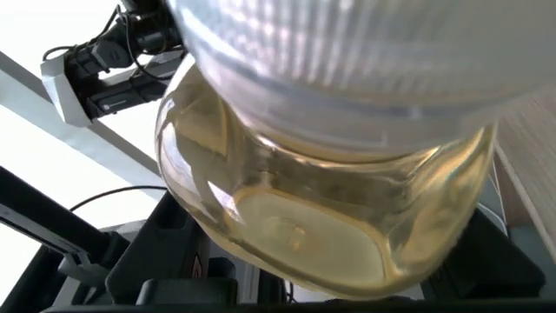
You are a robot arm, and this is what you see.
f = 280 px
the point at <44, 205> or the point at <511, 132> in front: the point at <44, 205>
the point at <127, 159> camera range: 138.3 cm
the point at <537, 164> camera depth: 34.7 cm
